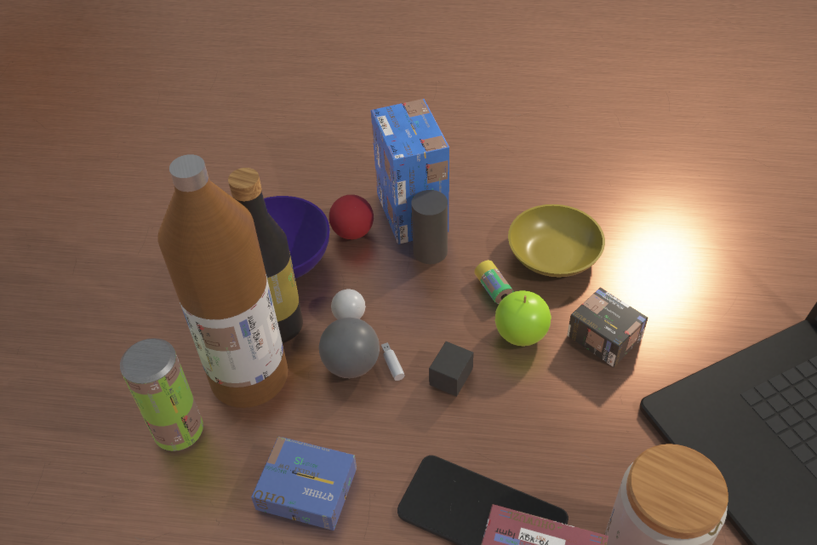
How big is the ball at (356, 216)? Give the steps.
Physical size: about 5.5 cm
Edge pixels: (328, 216), (373, 216)
Apparent size = 373 - 328 = 45 px
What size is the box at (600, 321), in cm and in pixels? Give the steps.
Physical size: about 7.5 cm
Edge pixels: (579, 307), (635, 345)
Apparent size = sqrt((635 - 579)^2 + (345 - 307)^2) = 68 px
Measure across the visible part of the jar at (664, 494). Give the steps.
Physical size: about 8.7 cm
Edge pixels: (618, 494), (728, 494)
Apparent size = 728 - 618 = 110 px
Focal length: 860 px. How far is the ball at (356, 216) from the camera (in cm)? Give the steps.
Depth = focal length * physical size / apparent size = 860 * 5.5 / 45 = 105.1 cm
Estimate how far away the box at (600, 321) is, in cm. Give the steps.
Depth = focal length * physical size / apparent size = 860 * 7.5 / 68 = 94.9 cm
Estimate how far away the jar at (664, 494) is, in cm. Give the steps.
Depth = focal length * physical size / apparent size = 860 * 8.7 / 110 = 68.0 cm
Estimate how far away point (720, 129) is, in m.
1.22
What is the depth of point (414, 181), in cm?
102.1
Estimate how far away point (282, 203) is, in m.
1.09
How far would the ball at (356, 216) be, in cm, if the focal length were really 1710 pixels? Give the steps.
Depth = focal length * physical size / apparent size = 1710 * 5.5 / 45 = 209.0 cm
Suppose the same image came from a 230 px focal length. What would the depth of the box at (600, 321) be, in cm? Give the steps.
Depth = focal length * physical size / apparent size = 230 * 7.5 / 68 = 25.4 cm
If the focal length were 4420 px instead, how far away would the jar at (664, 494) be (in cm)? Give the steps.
Depth = focal length * physical size / apparent size = 4420 * 8.7 / 110 = 349.6 cm
